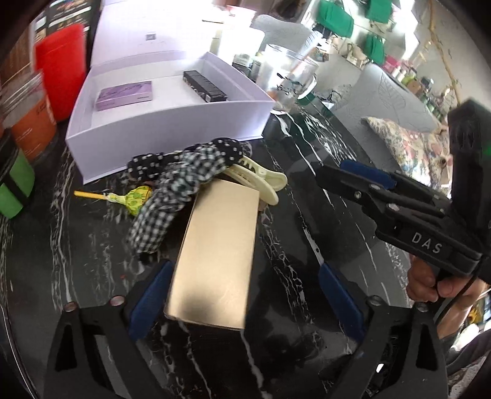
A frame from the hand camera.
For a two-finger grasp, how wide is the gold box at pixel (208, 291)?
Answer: 4.4 cm.
